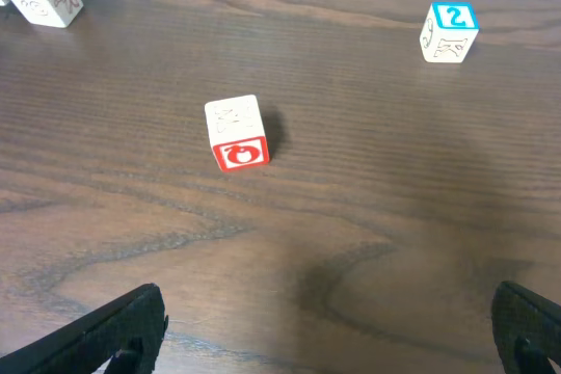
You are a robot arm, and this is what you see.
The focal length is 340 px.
(1) In gripper coordinates, how is the plain white block at (57, 17) offset from the fingertips? Answer in a sentence.
Solution: The displacement from the fingertips to the plain white block at (57, 17) in the end-effector frame is 19.8 centimetres left, 8.2 centimetres up and 20.3 centimetres forward.
